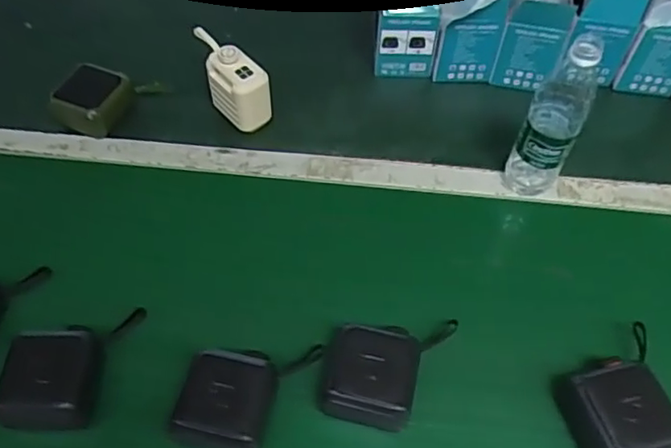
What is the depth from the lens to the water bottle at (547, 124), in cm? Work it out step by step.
Opposite edges: (593, 34), (521, 194)
Actual size across the view ≈ 20.9 cm
Size in the image = √((593 - 521)² + (194 - 34)²) = 175 px
Focal length ≈ 590 px
Distance from the camera = focal length · actual size / size in the image = 590 · 20.9 / 175 = 70.5 cm
